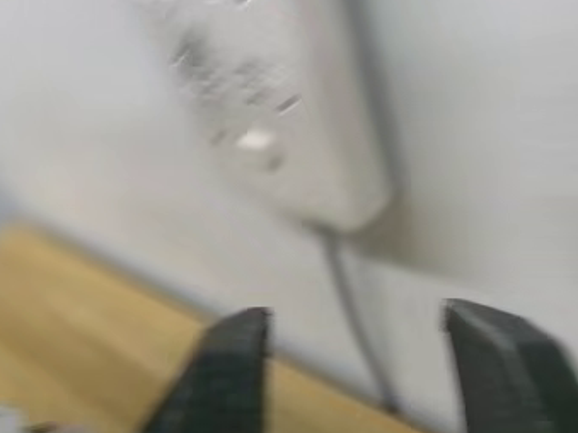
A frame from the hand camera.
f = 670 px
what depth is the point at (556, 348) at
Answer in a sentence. Seen from the camera, the point at (556, 348) lies at a depth of 8.1 centimetres.
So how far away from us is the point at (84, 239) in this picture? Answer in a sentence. The scene depth at the point at (84, 239) is 62.1 centimetres.
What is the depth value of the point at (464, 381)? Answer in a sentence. Along the camera's viewing axis, the point at (464, 381) is 8.9 centimetres out.
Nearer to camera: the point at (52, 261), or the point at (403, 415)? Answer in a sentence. In this photo, of the point at (52, 261) and the point at (403, 415), the one closer to the camera is the point at (403, 415).
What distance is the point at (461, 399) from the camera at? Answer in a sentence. The depth of the point at (461, 399) is 8.9 centimetres.
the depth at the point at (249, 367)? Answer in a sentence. The distance between the camera and the point at (249, 367) comes out to 8.1 centimetres.
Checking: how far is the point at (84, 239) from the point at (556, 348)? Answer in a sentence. Taking depth into account, the point at (84, 239) and the point at (556, 348) are 58.5 centimetres apart.
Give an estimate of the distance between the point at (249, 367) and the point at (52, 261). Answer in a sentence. From the point at (249, 367) to the point at (52, 261) it is 60.4 centimetres.
